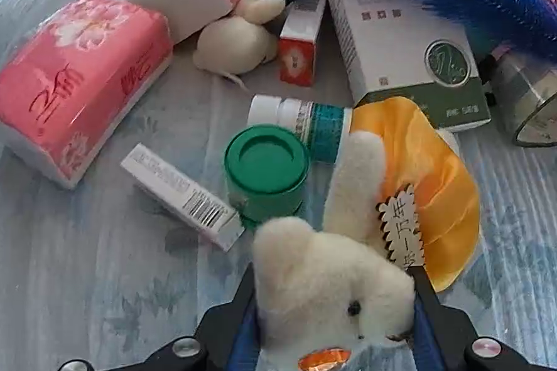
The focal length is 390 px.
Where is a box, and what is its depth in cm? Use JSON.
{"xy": [195, 206], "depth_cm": 18.1}
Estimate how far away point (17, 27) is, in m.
0.260
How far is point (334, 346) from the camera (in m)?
0.097
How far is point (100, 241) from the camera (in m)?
0.185
